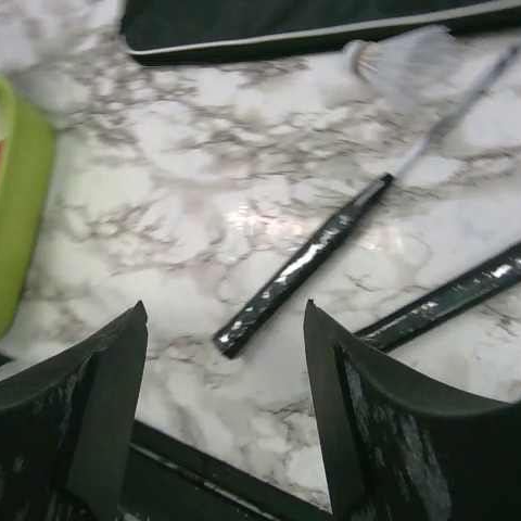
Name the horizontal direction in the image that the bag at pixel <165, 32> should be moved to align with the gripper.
right
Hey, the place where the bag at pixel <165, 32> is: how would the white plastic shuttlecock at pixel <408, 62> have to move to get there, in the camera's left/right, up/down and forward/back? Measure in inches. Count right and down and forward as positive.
(-8.6, -3.0, +3.8)
